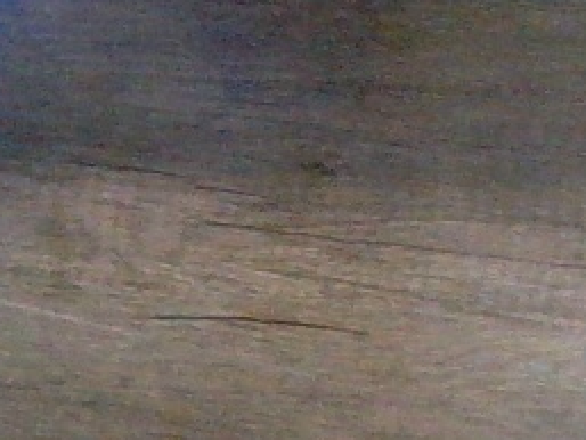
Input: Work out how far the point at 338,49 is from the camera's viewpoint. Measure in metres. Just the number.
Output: 0.296
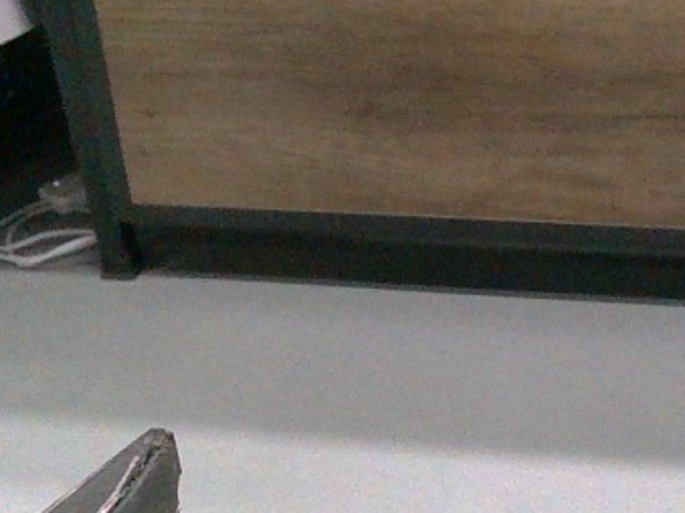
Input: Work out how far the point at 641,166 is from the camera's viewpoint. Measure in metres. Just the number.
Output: 0.911
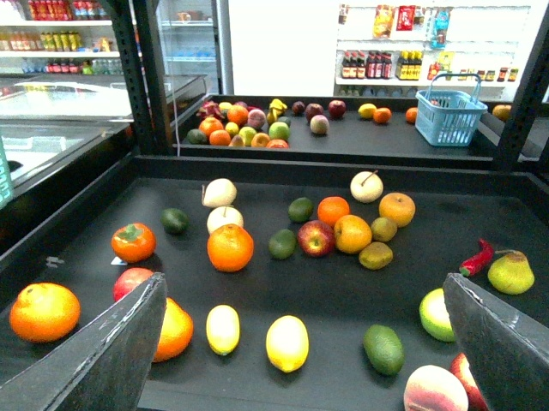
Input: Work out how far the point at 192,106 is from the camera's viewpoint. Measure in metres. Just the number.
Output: 1.677
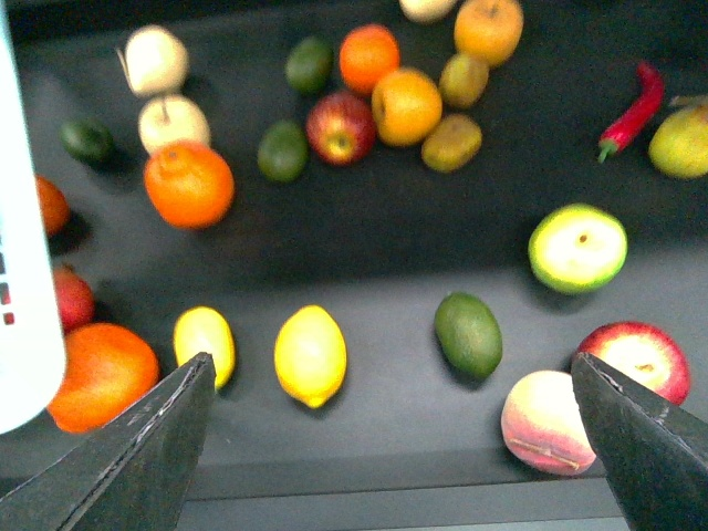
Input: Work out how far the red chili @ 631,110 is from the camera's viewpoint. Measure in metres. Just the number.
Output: 0.530
